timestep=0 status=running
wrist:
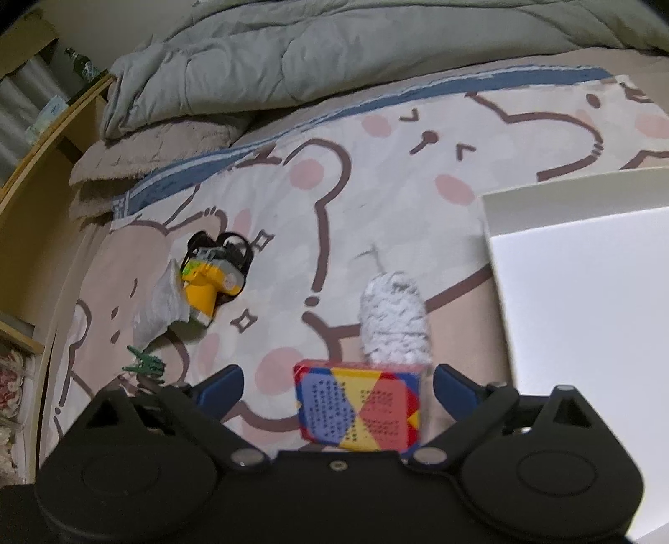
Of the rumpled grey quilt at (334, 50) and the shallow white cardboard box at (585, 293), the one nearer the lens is the shallow white cardboard box.
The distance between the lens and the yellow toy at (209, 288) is 32.1 cm.
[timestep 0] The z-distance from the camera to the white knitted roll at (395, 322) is 20.1 cm.
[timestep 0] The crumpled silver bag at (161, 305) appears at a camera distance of 29.9 cm.
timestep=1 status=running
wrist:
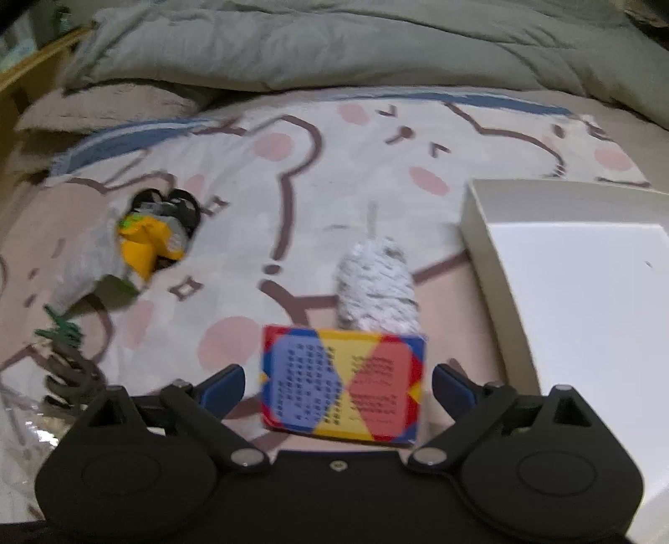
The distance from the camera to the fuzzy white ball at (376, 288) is 18.1 cm.
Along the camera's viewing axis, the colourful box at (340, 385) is 15.8 cm out.
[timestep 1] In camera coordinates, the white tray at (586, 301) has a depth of 19.3 cm.
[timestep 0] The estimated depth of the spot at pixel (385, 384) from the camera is 17.9 cm.
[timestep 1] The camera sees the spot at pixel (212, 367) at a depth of 19.5 cm.
